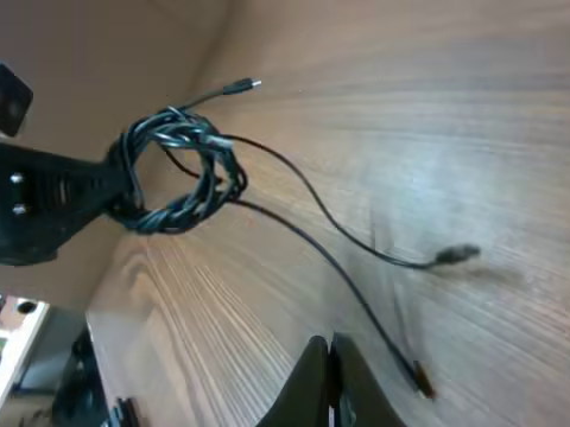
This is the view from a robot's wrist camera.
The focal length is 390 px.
Q1. Q: lateral offset of the small plug at pixel (457, 254) from the end effector's fingertips.
A1. 0.087 m to the right

Q2. How much further along its pointing direction must the tool tip go to reach the level of the small plug at pixel (457, 254)?
A2. 0.165 m

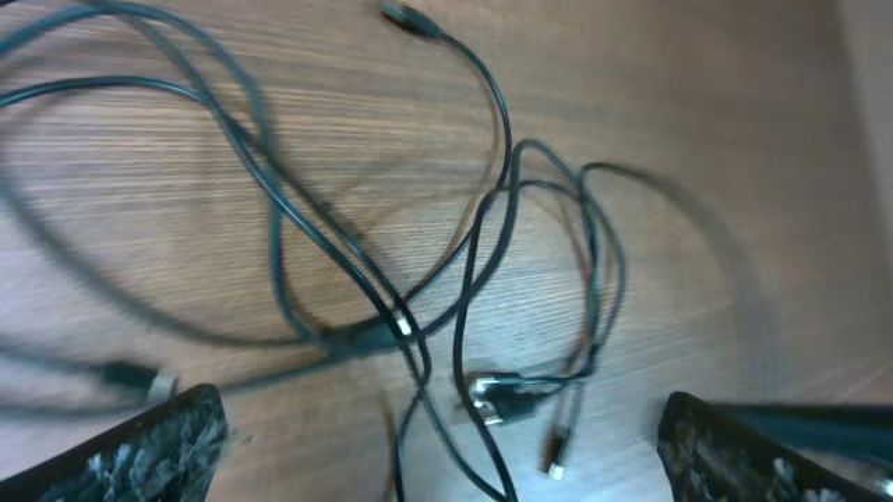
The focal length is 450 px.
Q3. Q: lateral offset of the small plug at pixel (405, 21) from the end effector's fingertips.
A3. 0.022 m to the left

Q4. How much further along its pointing direction must the tool tip go to reach the level of the small plug at pixel (405, 21)?
A4. 0.201 m

